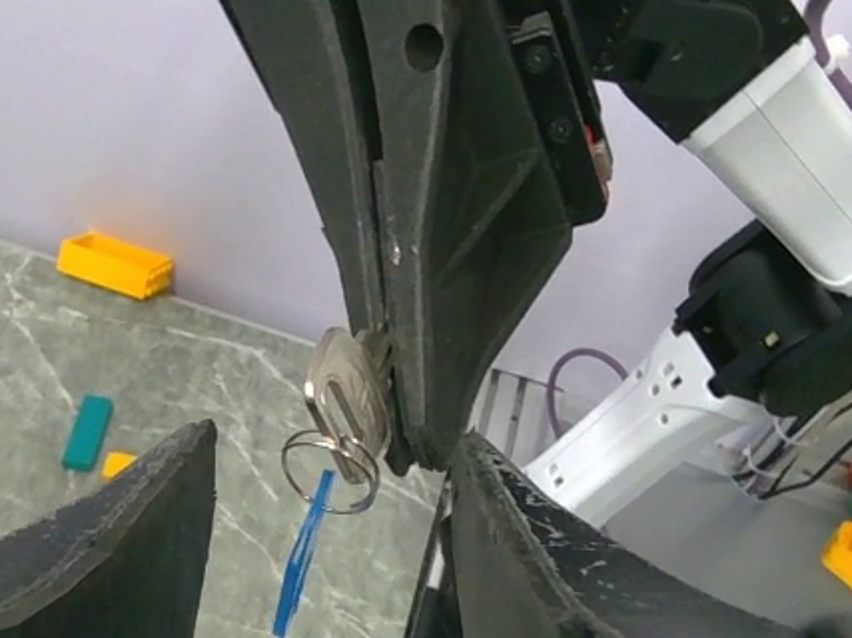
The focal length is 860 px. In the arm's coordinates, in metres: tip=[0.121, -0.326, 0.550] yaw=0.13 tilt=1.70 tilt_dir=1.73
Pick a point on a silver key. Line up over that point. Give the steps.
Silver key: pixel (346, 383)
Where the gripper would land: (331, 445)
Error right in the picture ≈ 0.001 m
Error up in the picture ≈ 0.005 m
Picture right, in the arm's axes = (cos(yaw), sin(yaw)) = (cos(0.13), sin(0.13)) = (0.992, 0.130)
Picture up, in the arm's axes = (-sin(yaw), cos(yaw)) = (-0.130, 0.992)
Move = error right * picture right + error up * picture up = 0.001 * (0.992, 0.130) + 0.005 * (-0.130, 0.992) = (0.000, 0.005) m
Target = tip + move = (0.121, -0.326) + (0.000, 0.005) = (0.121, -0.321) m
Length of the move = sqrt(0.000^2 + 0.005^2) = 0.005 m
Lined up before moving (within 0.02 m)? 0.005 < 0.02, so yes
